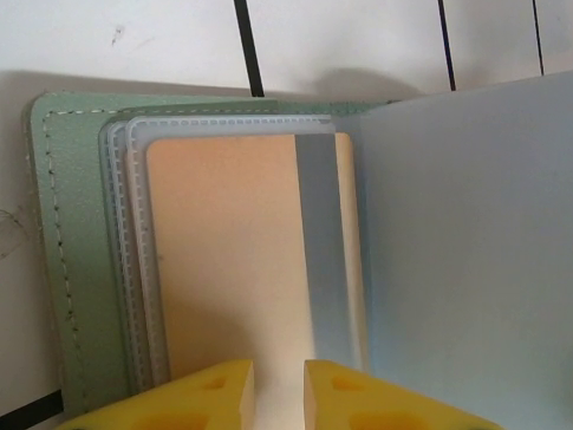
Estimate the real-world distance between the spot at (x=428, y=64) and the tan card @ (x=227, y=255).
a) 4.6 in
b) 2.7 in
a) 4.6 in
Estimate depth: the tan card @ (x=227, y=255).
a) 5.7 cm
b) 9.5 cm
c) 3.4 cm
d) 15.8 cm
b) 9.5 cm
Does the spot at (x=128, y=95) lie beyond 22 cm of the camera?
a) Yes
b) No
b) No
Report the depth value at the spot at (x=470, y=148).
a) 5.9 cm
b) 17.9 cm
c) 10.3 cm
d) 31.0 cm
c) 10.3 cm
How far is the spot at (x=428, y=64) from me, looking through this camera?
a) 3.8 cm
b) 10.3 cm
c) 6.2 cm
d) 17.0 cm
d) 17.0 cm
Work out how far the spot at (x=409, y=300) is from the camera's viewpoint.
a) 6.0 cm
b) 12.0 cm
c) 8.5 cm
b) 12.0 cm
